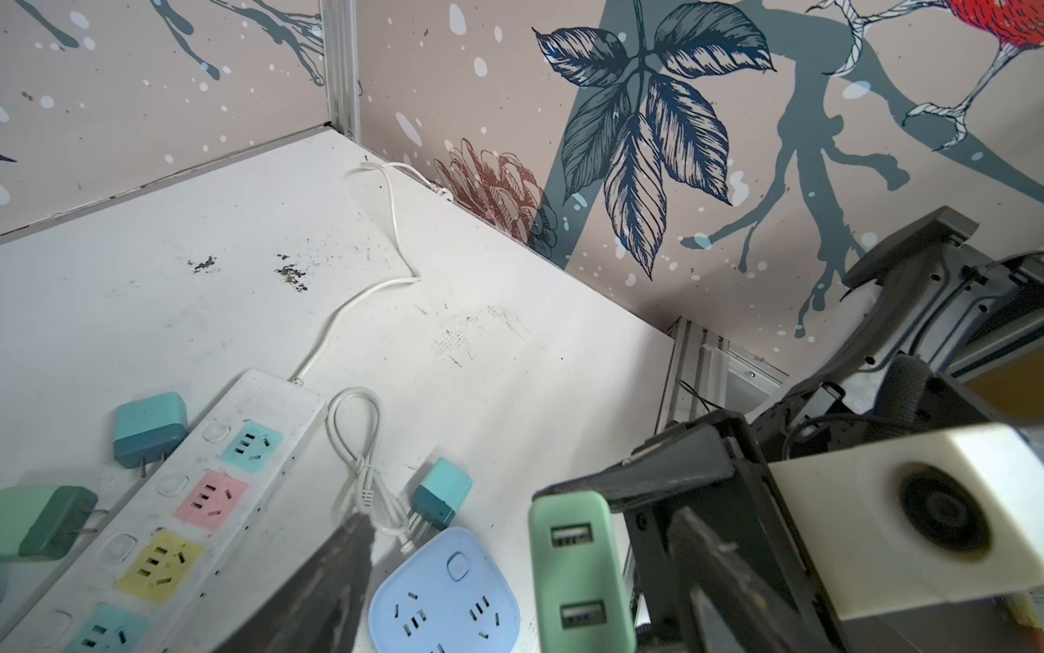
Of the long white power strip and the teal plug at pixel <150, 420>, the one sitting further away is the teal plug.
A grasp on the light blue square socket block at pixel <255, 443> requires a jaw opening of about 3 centimetres.
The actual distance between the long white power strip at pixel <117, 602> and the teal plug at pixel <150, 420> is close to 12 centimetres.
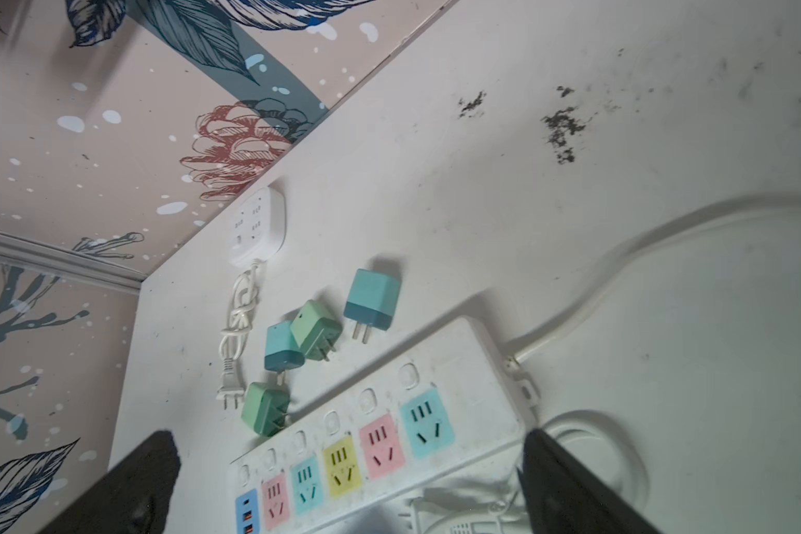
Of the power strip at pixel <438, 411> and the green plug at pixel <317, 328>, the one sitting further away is the green plug.
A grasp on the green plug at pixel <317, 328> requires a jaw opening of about 5 centimetres.
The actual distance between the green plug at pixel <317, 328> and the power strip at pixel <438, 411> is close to 14 centimetres.
